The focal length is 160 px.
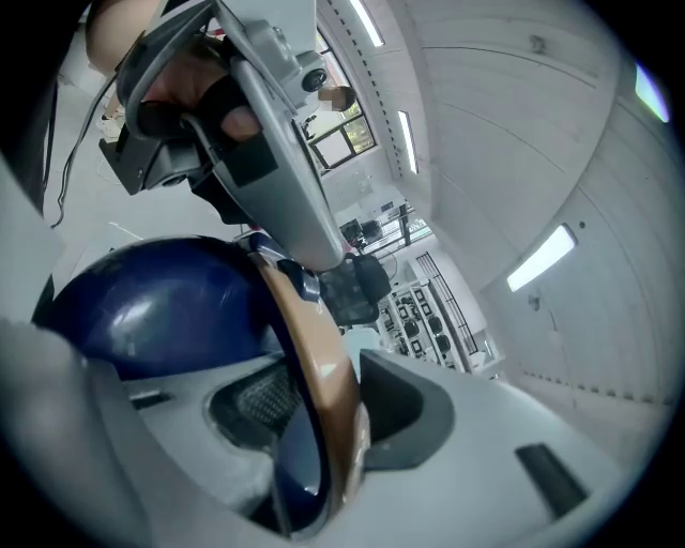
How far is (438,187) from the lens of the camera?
8.436 feet

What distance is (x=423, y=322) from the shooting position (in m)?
2.58

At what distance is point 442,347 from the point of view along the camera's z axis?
2.24 metres

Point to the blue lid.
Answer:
(149, 304)

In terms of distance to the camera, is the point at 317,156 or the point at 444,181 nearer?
the point at 444,181

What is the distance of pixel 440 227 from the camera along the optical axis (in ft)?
10.58

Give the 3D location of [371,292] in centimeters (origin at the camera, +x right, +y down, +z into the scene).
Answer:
(24.0, 13.1, 99.2)

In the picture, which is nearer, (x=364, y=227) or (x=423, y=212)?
(x=423, y=212)

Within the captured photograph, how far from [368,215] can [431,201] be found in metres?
2.49

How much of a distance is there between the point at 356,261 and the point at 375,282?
0.20 meters

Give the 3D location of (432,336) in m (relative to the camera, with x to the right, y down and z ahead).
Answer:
(1.660, 1.084, 2.351)

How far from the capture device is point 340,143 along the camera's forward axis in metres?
3.42

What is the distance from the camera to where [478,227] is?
1970 millimetres

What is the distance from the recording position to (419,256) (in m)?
7.50

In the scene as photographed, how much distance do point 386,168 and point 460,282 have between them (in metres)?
6.26

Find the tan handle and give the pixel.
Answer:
(314,346)

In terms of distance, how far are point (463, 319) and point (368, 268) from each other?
8.01 metres

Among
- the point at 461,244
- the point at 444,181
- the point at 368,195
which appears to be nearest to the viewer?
the point at 444,181

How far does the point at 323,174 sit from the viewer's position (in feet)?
12.73
